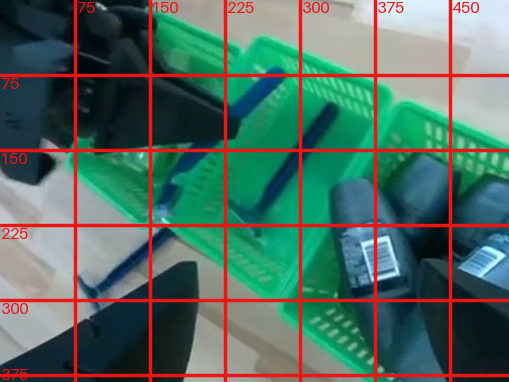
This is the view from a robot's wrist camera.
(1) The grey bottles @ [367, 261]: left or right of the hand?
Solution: Right.
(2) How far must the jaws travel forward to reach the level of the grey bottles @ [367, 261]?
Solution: Still 12.4 centimetres.
